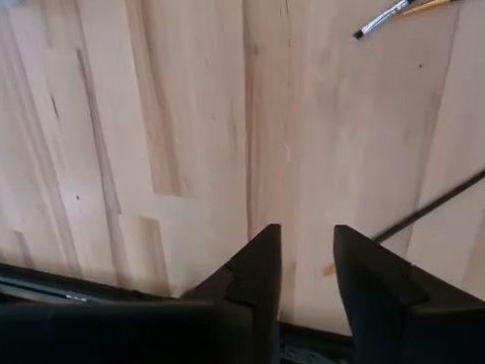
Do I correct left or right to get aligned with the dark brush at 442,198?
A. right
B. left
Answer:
A
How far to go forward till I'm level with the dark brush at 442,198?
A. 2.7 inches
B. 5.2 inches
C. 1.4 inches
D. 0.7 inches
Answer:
B
